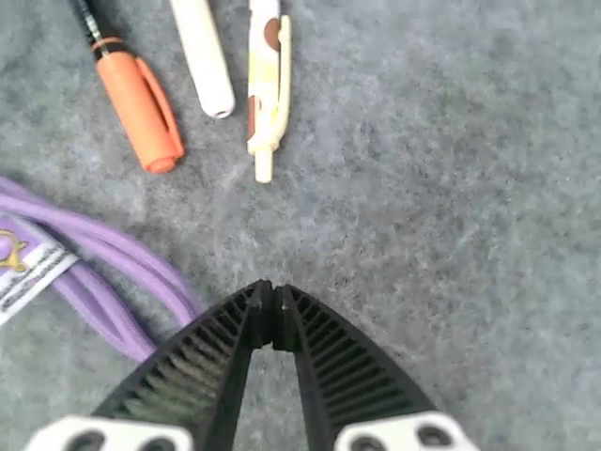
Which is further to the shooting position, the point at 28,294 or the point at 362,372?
the point at 28,294

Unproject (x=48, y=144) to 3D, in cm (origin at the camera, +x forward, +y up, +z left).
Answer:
(14.7, 2.7, 8.5)

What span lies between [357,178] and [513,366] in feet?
0.283

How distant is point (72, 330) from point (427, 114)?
14.4 cm

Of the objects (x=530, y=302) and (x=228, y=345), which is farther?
(x=530, y=302)

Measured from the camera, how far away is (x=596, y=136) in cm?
16.2

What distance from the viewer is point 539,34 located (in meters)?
0.165

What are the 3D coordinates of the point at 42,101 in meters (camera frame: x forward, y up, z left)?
(0.148, 0.042, 0.087)

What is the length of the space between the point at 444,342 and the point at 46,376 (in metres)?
0.133

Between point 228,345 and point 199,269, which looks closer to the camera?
point 228,345

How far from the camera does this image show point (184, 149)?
0.490 feet

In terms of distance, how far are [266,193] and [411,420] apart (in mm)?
92

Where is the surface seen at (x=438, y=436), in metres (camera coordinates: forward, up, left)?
(0.076, -0.038, -0.025)

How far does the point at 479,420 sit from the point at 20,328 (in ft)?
0.513

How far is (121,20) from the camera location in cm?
15.2

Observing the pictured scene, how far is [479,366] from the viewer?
0.493ft

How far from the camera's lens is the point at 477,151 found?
0.158 m

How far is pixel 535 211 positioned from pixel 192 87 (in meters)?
0.133

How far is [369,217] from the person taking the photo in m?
0.152

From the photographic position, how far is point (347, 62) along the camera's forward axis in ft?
0.518

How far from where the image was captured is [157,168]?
0.143 m
